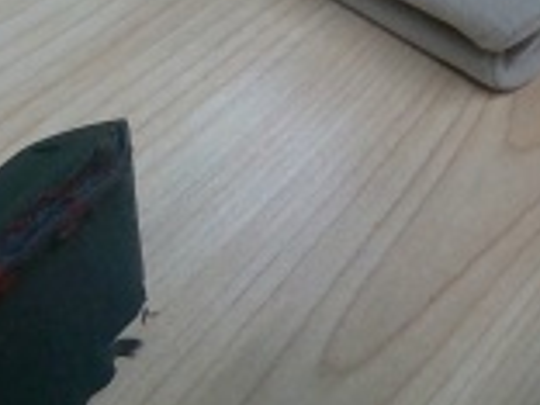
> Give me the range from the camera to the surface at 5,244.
7.1 cm, roughly.
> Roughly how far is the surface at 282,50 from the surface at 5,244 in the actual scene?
I'd say 10.1 cm.
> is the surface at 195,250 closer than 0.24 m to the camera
Yes
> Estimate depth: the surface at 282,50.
Maybe 16.2 cm.
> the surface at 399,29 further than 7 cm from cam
Yes
